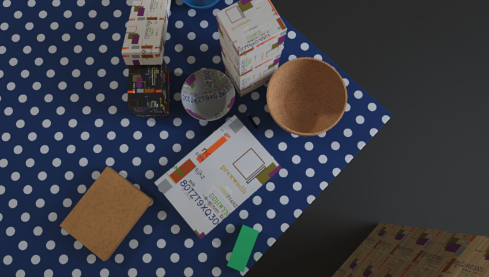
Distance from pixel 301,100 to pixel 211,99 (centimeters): 17
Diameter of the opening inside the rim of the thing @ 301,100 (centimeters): 14
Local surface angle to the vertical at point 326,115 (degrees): 49
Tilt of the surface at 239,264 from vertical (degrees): 90
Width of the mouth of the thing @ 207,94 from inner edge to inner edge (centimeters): 10
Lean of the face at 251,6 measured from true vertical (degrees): 90
